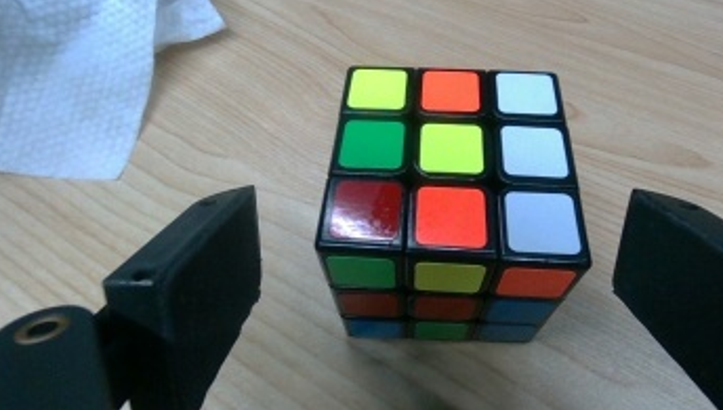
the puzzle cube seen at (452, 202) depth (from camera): 9.7cm
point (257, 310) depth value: 14.6cm
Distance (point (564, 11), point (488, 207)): 17.3cm
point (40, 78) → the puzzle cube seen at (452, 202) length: 18.7cm
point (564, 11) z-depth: 21.8cm
